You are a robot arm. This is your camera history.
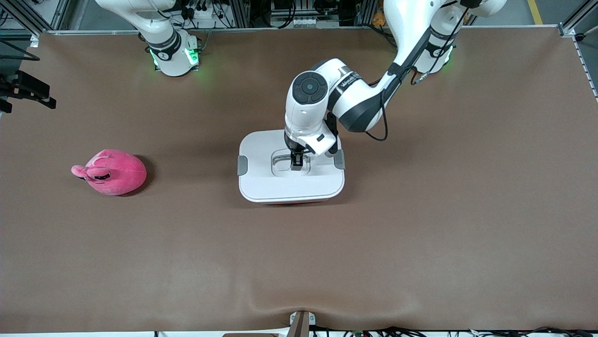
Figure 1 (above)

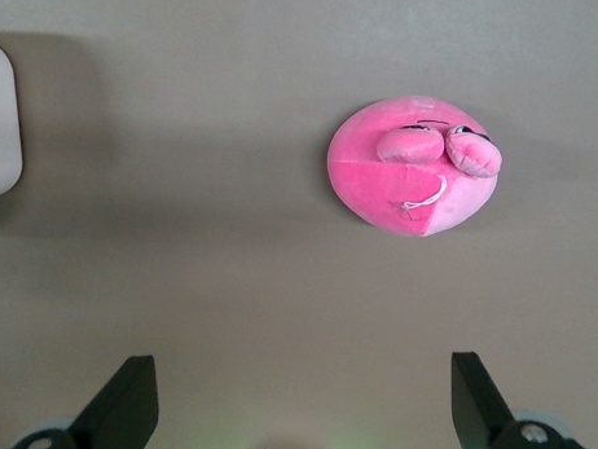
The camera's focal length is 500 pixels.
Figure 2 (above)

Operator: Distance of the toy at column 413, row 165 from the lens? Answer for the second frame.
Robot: 0.477 m.
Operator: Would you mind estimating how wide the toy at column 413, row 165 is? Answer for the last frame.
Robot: 0.162 m.
